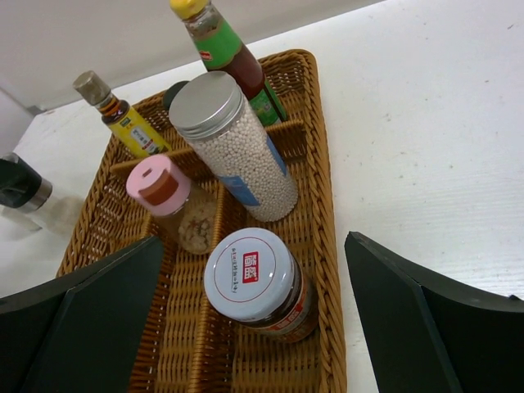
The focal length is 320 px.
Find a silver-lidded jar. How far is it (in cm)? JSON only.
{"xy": [211, 114], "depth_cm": 22.4}
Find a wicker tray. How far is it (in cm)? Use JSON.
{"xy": [210, 362], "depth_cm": 24.5}
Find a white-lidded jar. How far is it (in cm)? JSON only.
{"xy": [257, 286], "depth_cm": 20.1}
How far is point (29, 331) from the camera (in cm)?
6.6
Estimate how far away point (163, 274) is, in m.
0.341
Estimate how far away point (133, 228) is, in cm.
41.1
